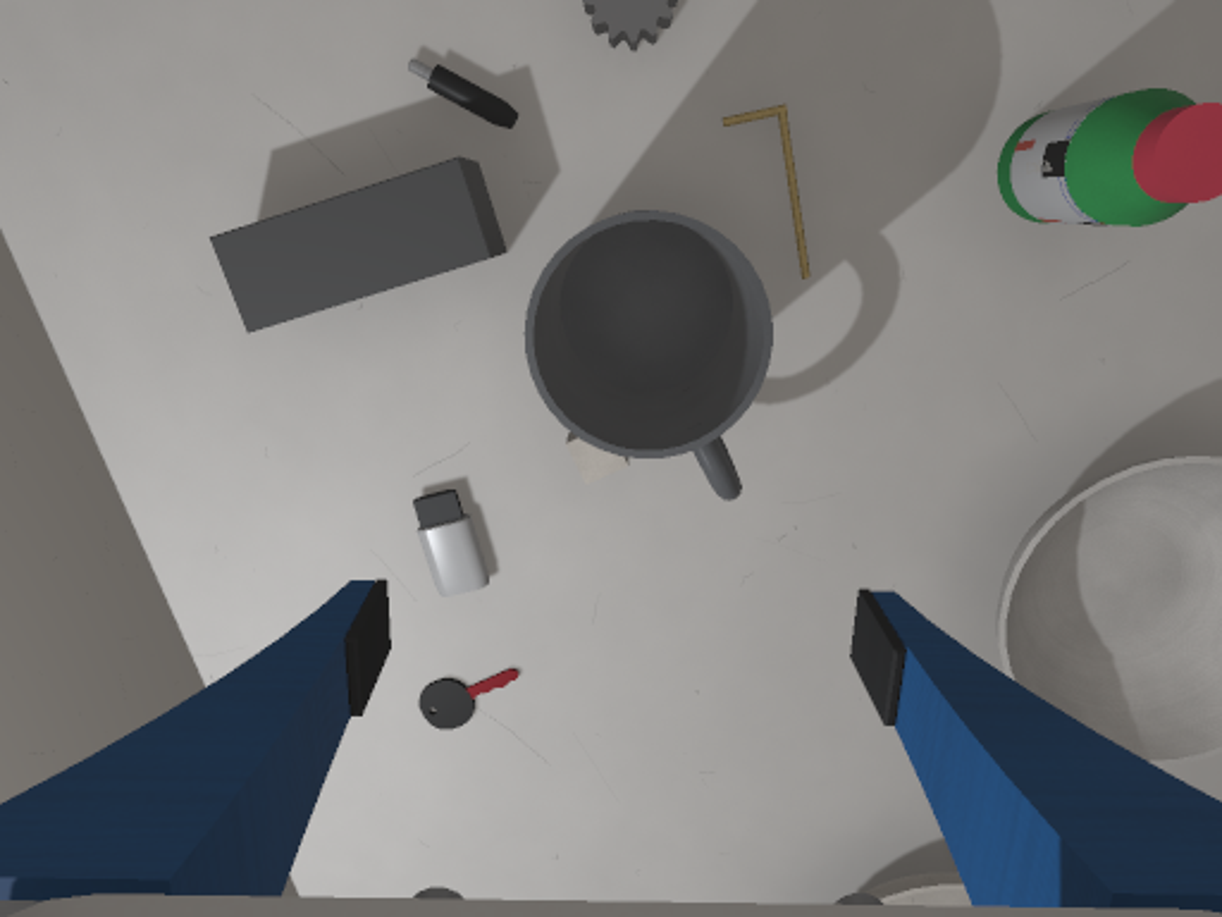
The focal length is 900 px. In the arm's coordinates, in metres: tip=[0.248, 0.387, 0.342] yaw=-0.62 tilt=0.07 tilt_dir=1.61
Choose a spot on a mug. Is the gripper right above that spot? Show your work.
Mug: at (650, 340)
Going straight down, the gripper lands at: (633, 358)
Gap right in the picture: about 0.007 m
Gap up in the picture: about 0.009 m
Picture right, in the arm's axes = (cos(yaw), sin(yaw)) = (cos(-0.62), sin(-0.62)) = (0.814, -0.581)
Picture up, in the arm's axes = (-sin(yaw), cos(yaw)) = (0.581, 0.814)
Move = gap right * picture right + gap up * picture up = 0.007 * (0.814, -0.581) + 0.009 * (0.581, 0.814) = (0.011, 0.003) m
Goal = tip + move = (0.248, 0.387) + (0.011, 0.003) = (0.259, 0.390) m
Distance to move = sqrt(0.011^2 + 0.003^2) = 0.011 m
Lined up (within 0.02 m)? 0.011 < 0.02, so yes
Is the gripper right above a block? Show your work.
Block: at (359, 244)
Going straight down, the gripper lands at: (633, 358)
Gap right in the picture: about -0.111 m
Gap up in the picture: about 0.049 m
Picture right, in the arm's axes = (cos(yaw), sin(yaw)) = (cos(-0.62), sin(-0.62)) = (0.814, -0.581)
Picture up, in the arm's axes = (-sin(yaw), cos(yaw)) = (0.581, 0.814)
Move = gap right * picture right + gap up * picture up = -0.111 * (0.814, -0.581) + 0.049 * (0.581, 0.814) = (-0.062, 0.104) m
Goal = tip + move = (0.248, 0.387) + (-0.062, 0.104) = (0.186, 0.491) m
Distance to move = sqrt((-0.062)^2 + 0.104^2) = 0.121 m
Lined up (within 0.02 m)? 0.121 >= 0.02, so no
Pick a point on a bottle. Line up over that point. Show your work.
Bottle: at (1113, 161)
Going straight down, the gripper lands at: (633, 358)
Gap right in the picture: about 0.160 m
Gap up in the picture: about 0.086 m
Picture right, in the arm's axes = (cos(yaw), sin(yaw)) = (cos(-0.62), sin(-0.62)) = (0.814, -0.581)
Picture up, in the arm's axes = (-sin(yaw), cos(yaw)) = (0.581, 0.814)
Move = gap right * picture right + gap up * picture up = 0.160 * (0.814, -0.581) + 0.086 * (0.581, 0.814) = (0.180, -0.023) m
Goal = tip + move = (0.248, 0.387) + (0.180, -0.023) = (0.428, 0.364) m
Distance to move = sqrt(0.180^2 + (-0.023)^2) = 0.181 m
Lined up to begin with (within 0.02 m)? 0.181 >= 0.02, so no
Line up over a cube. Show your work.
Cube: at (593, 459)
Going straight down, the gripper lands at: (633, 358)
Gap right in the picture: about -0.017 m
Gap up in the picture: about -0.044 m
Picture right, in the arm's axes = (cos(yaw), sin(yaw)) = (cos(-0.62), sin(-0.62)) = (0.814, -0.581)
Picture up, in the arm's axes = (-sin(yaw), cos(yaw)) = (0.581, 0.814)
Move = gap right * picture right + gap up * picture up = -0.017 * (0.814, -0.581) + (-0.044) * (0.581, 0.814) = (-0.039, -0.026) m
Goal = tip + move = (0.248, 0.387) + (-0.039, -0.026) = (0.209, 0.361) m
Distance to move = sqrt((-0.039)^2 + (-0.026)^2) = 0.047 m
Lined up to begin with (within 0.02 m)? 0.047 >= 0.02, so no
